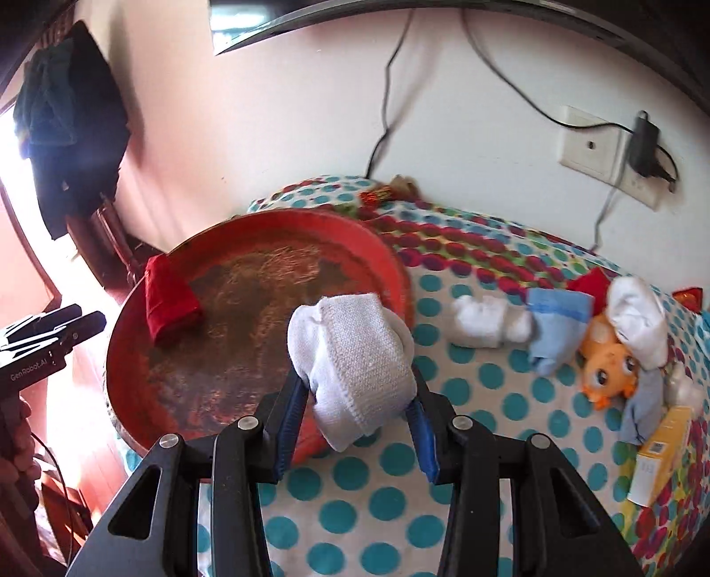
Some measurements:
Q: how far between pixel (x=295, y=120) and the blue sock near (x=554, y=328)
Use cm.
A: 50.4 centimetres.
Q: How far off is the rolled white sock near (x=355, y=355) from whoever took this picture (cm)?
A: 9.0 centimetres.
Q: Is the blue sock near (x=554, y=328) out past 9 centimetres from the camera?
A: Yes.
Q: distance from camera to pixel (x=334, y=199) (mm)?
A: 378 millimetres.
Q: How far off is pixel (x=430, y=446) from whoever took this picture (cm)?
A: 6.9 centimetres.
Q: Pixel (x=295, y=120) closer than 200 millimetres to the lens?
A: No.
